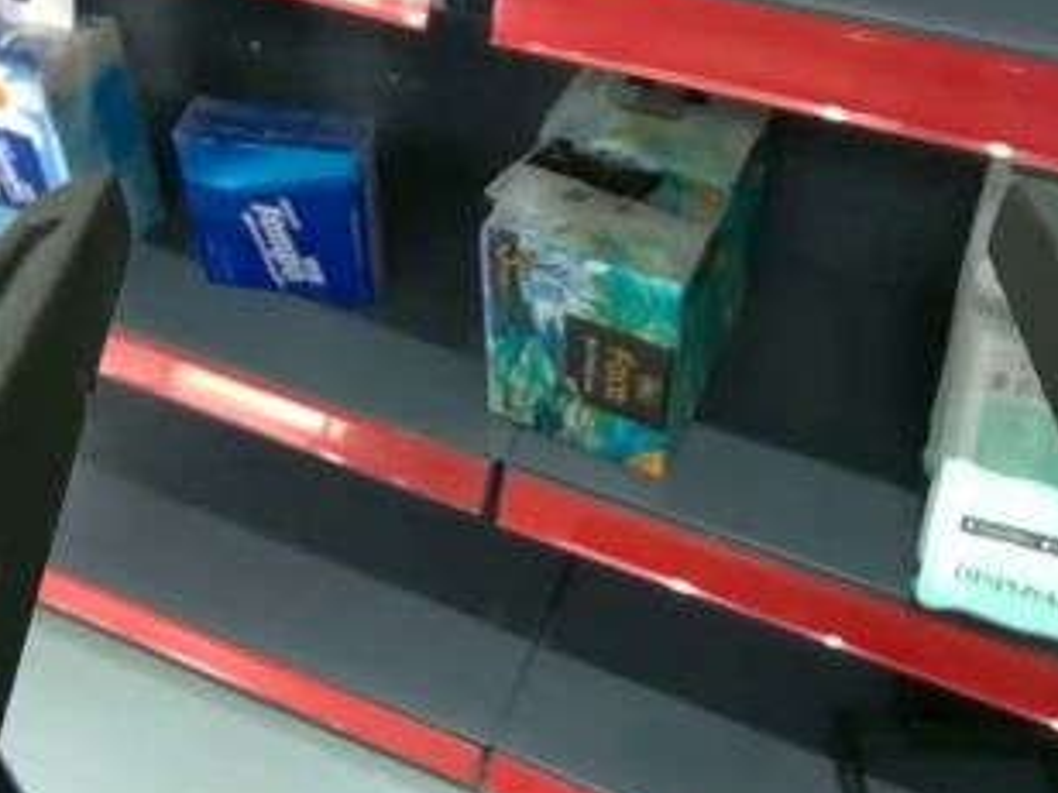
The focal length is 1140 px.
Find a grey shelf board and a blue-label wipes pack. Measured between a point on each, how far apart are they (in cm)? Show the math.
Grey shelf board: pixel (297, 345), depth ≈ 85.0 cm
Blue-label wipes pack: pixel (273, 163), depth ≈ 79.7 cm
Difference in the image plane ≈ 13.2 cm
Depth difference = 85.0 - 79.7 = 5.3 cm
Distance = √(difference in the image plane² + depth difference²) = √(13.2² + 5.3²) = 14.2 cm
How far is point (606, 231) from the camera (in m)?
0.663
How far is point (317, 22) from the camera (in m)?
0.968
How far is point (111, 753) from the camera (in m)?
1.091
